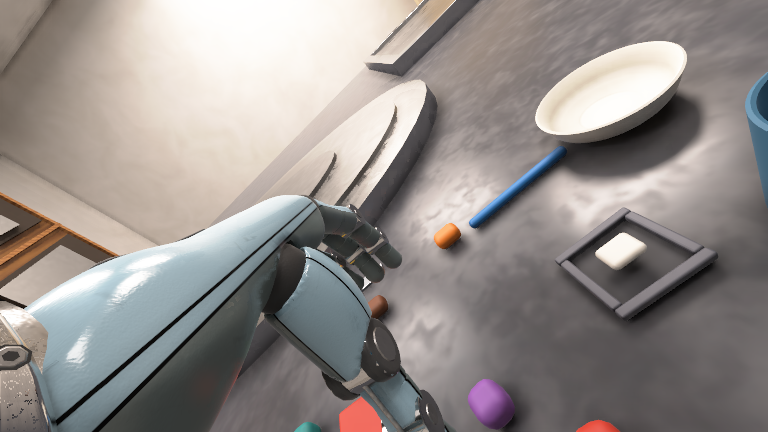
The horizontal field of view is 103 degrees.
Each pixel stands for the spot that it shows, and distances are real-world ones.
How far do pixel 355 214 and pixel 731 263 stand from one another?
247 mm

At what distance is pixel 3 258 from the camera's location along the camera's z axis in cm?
206.3

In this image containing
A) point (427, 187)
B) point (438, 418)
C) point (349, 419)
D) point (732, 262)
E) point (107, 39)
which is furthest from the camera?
point (107, 39)

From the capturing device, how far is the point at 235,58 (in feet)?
10.292

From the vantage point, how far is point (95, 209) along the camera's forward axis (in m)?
3.523

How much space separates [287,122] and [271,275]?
3.725m

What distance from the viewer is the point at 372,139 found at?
73.1 centimetres

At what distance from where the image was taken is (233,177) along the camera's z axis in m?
3.659

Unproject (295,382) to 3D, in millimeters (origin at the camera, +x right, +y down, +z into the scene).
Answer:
(-124, 233, 434)

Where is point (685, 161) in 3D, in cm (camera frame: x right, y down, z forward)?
(25.6, -4.6, 26.3)

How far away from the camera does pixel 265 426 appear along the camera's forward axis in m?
0.417

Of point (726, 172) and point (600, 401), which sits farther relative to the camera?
point (726, 172)

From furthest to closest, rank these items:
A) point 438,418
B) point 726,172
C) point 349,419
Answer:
point 349,419 → point 726,172 → point 438,418

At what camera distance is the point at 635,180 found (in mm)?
283

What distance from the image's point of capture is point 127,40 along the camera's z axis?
291.2 cm

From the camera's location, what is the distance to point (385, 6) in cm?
318.2

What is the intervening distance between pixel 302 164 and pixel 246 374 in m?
0.751

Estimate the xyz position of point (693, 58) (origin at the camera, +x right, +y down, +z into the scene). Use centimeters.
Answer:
(32.5, -16.5, 32.5)

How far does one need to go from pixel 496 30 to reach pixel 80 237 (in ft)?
11.074

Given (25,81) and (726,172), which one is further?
(25,81)

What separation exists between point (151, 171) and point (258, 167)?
1.133 m

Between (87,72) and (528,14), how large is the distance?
398.7cm

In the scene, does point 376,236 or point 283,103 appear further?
point 283,103
